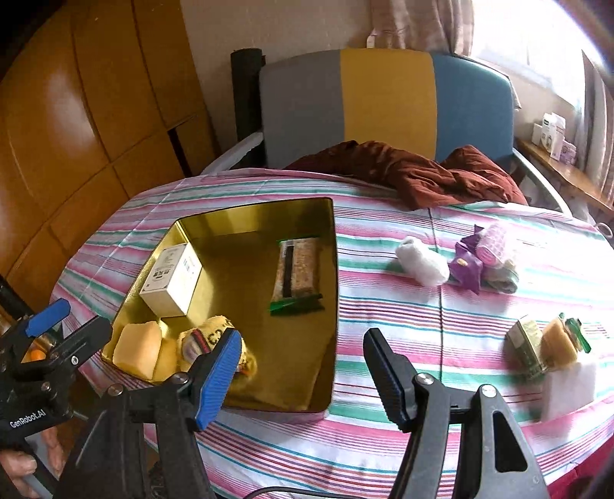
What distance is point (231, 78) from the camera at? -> roughly 89.9cm
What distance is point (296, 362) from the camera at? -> roughly 22.9cm
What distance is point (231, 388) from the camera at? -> roughly 21.7cm
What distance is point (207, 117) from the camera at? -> roughly 118.2cm
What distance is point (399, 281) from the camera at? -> roughly 27.3cm
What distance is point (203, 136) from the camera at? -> roughly 118.4cm
